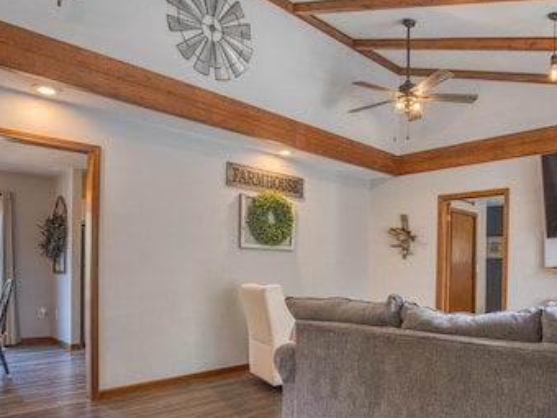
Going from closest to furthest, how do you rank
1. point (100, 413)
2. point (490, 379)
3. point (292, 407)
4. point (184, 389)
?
point (490, 379) < point (292, 407) < point (100, 413) < point (184, 389)

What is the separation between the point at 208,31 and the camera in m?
4.38

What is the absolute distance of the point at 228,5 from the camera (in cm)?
459

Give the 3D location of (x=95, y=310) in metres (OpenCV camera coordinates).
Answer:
(-1.52, 0.85, 3.95)

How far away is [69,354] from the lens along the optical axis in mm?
5901

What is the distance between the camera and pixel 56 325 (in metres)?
6.79

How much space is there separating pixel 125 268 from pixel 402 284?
3.83 m

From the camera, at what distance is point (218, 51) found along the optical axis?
4467 mm

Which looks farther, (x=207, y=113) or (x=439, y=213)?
(x=439, y=213)

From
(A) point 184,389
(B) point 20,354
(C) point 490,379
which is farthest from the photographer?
(B) point 20,354

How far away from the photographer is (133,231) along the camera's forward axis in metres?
4.25

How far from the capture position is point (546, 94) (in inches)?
214

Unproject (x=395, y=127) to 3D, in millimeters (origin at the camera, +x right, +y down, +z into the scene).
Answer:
(1601, -1103, 6597)

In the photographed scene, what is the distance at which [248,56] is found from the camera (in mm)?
4741

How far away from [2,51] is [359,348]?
284 centimetres

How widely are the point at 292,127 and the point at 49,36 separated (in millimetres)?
2453

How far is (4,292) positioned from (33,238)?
213 cm

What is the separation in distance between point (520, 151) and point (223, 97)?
137 inches

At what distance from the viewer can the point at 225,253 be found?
497cm

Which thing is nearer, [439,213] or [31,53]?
[31,53]

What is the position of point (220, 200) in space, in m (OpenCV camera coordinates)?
(-0.60, -0.07, 4.98)

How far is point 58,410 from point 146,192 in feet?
6.33

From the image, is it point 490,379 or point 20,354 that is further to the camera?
point 20,354
